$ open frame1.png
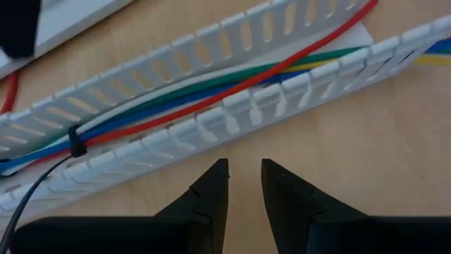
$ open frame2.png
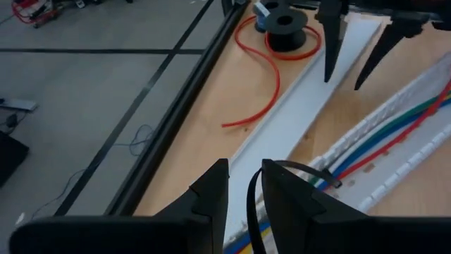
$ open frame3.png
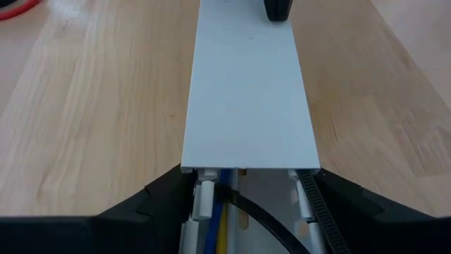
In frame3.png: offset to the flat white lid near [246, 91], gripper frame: 2 mm left; 36 mm up; 3 mm forward
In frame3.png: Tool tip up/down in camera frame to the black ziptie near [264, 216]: Down
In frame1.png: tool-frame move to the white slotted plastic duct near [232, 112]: 7 mm left; 26 mm up; 6 mm forward
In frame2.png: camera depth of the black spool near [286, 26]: 341 mm
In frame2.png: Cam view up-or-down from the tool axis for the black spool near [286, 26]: Up
